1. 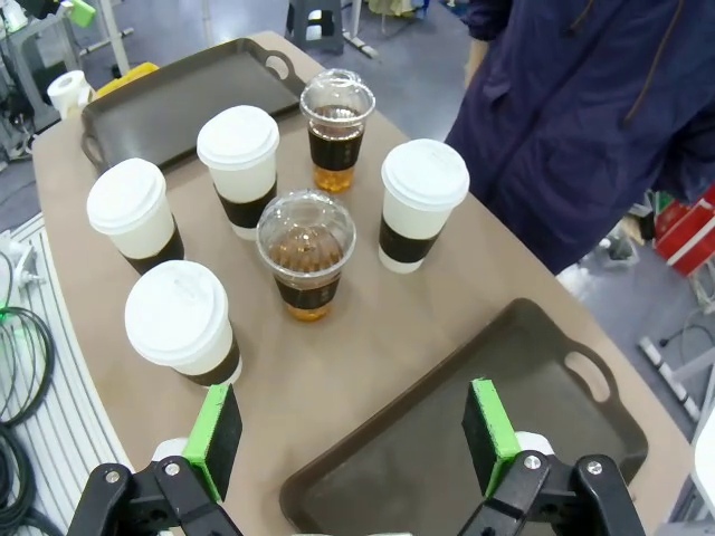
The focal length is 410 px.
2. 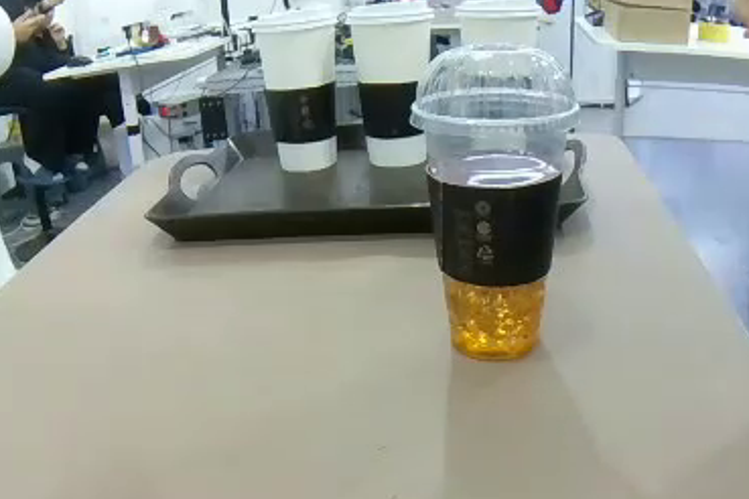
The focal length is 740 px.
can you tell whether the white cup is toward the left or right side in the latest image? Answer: right
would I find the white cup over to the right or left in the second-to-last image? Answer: left
